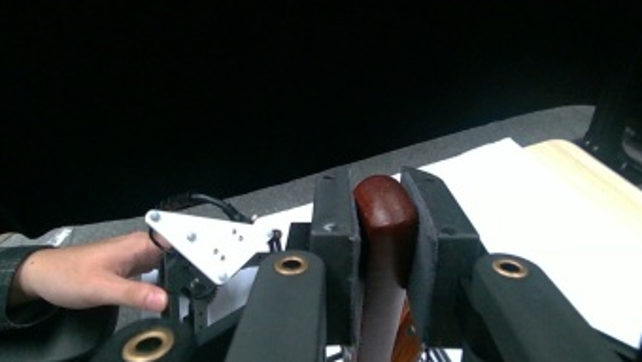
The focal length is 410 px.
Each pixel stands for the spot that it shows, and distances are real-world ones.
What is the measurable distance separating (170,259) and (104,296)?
0.220ft

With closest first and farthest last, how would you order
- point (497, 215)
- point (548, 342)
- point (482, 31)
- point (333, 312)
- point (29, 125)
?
point (548, 342), point (333, 312), point (497, 215), point (29, 125), point (482, 31)

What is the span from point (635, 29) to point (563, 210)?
1.09 metres

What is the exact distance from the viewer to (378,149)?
1.32 metres

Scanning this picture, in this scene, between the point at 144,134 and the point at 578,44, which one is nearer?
the point at 144,134

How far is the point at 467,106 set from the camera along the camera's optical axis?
1317 mm

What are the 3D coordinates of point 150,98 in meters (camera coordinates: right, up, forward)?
(-0.417, 0.201, 1.009)

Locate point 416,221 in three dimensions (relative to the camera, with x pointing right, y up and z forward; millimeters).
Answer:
(21, -9, 88)

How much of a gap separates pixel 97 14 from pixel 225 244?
0.80 meters

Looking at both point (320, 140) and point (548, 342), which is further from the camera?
point (320, 140)

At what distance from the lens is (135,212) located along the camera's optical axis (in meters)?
1.19

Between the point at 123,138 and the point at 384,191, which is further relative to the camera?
the point at 123,138

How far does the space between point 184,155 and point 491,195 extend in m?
0.87

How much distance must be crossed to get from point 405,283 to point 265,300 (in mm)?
43

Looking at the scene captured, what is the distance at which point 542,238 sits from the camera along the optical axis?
1.405ft

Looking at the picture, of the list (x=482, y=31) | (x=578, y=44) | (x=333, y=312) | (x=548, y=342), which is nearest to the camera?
(x=548, y=342)

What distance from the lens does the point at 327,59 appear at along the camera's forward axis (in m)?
1.08

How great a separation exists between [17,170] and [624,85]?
175.1 centimetres

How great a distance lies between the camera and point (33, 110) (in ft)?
3.14

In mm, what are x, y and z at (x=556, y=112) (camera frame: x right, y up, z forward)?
(858, 251, 1453)

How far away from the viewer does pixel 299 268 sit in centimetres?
7.1

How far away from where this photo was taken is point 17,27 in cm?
85.3

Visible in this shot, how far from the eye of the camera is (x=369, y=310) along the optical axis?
100mm
